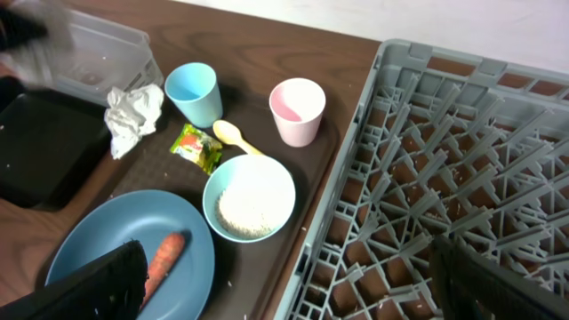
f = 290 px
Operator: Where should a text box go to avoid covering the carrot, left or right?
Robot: right
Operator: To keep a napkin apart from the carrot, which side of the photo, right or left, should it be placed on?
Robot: right
